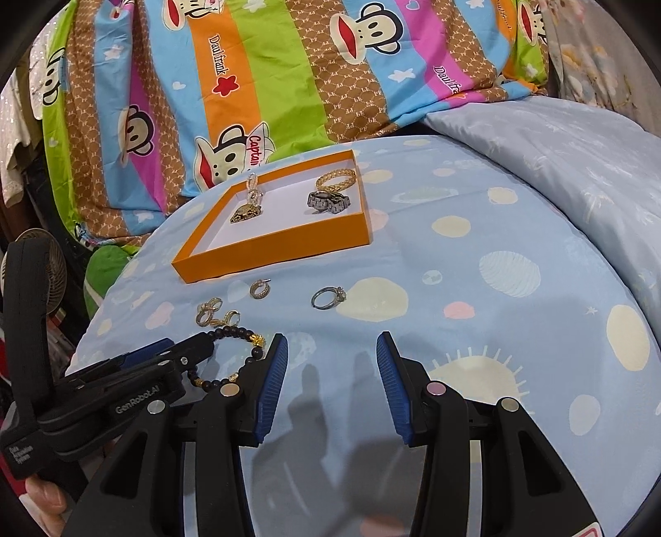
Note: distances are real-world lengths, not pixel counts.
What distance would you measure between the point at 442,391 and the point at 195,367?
16.8 cm

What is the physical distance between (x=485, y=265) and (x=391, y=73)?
0.547 m

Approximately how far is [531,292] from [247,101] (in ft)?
2.119

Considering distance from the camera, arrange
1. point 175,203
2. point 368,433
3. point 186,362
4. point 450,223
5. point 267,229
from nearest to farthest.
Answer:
point 368,433 < point 186,362 < point 450,223 < point 267,229 < point 175,203

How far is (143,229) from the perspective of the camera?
1.844 feet

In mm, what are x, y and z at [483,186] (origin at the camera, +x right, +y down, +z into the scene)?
(168, -101, 235)

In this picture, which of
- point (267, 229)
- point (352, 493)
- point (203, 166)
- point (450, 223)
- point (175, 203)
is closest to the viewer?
point (352, 493)

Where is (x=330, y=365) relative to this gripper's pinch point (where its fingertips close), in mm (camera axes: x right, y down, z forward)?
(-2, 14, 14)

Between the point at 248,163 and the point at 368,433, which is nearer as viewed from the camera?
the point at 368,433

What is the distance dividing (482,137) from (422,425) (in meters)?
0.371

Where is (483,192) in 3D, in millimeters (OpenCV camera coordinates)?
(161, -91, 228)

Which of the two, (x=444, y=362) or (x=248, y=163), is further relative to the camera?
(x=248, y=163)

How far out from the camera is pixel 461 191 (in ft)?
0.781

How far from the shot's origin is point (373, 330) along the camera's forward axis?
15.1 centimetres

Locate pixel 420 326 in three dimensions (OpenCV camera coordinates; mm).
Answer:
(52, 29, 143)

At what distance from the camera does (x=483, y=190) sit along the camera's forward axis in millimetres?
230

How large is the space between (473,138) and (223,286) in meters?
0.387

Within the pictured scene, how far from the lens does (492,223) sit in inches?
7.46

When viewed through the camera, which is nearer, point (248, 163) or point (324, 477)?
point (324, 477)

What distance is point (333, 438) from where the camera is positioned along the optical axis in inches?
4.38

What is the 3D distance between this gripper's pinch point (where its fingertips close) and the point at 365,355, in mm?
23

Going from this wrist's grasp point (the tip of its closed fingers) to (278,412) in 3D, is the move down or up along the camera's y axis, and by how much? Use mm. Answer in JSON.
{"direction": "down", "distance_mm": 40}

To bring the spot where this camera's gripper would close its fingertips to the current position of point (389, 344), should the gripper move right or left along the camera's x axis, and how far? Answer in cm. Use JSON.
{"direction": "right", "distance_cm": 2.5}

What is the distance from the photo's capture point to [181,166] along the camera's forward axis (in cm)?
55.7

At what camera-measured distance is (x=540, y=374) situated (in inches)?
3.75

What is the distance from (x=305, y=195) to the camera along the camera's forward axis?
328 millimetres

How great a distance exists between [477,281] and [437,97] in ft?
1.698
